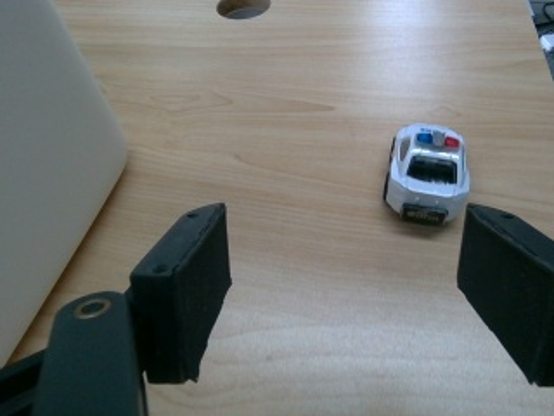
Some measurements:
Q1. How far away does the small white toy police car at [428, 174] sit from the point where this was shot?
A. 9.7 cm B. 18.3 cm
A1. B. 18.3 cm

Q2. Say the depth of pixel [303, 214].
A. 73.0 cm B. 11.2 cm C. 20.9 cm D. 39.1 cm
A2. C. 20.9 cm

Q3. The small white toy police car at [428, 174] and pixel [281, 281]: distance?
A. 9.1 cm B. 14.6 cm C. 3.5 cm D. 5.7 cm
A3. A. 9.1 cm

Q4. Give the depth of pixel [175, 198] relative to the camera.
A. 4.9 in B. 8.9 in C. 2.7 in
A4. B. 8.9 in

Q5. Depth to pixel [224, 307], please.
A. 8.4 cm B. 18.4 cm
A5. B. 18.4 cm

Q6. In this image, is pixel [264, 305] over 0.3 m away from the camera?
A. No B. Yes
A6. A. No

